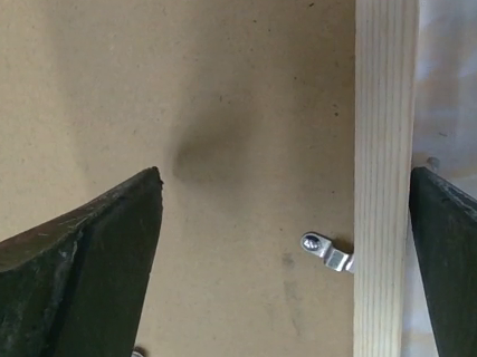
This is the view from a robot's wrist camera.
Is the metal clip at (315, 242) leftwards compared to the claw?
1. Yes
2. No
2. No
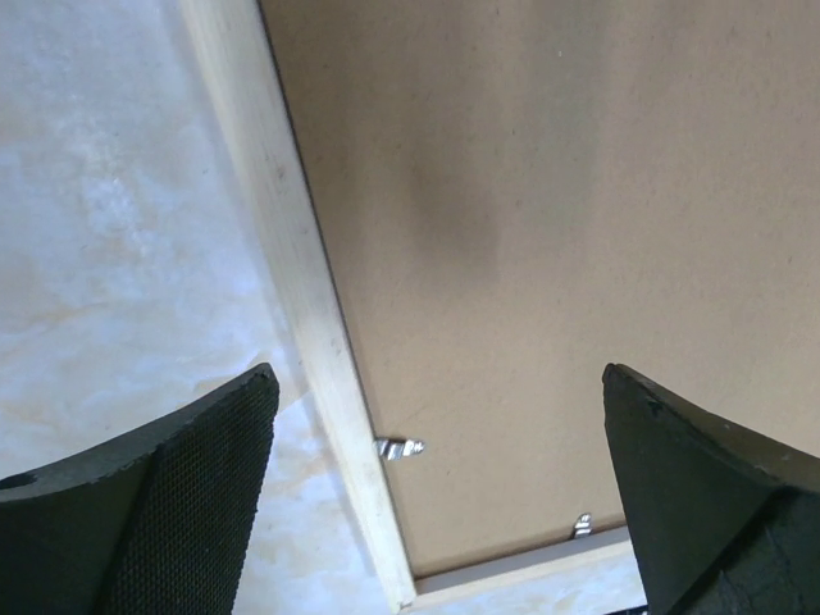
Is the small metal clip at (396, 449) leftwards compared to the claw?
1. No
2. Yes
2. Yes
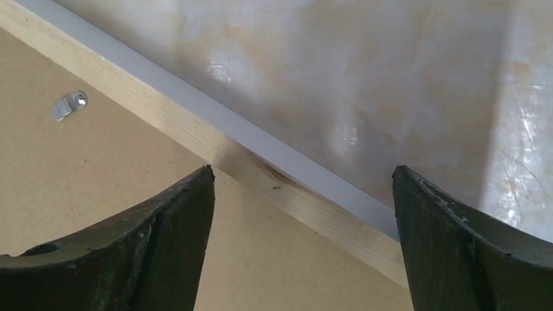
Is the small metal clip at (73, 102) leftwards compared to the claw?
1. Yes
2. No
1. Yes
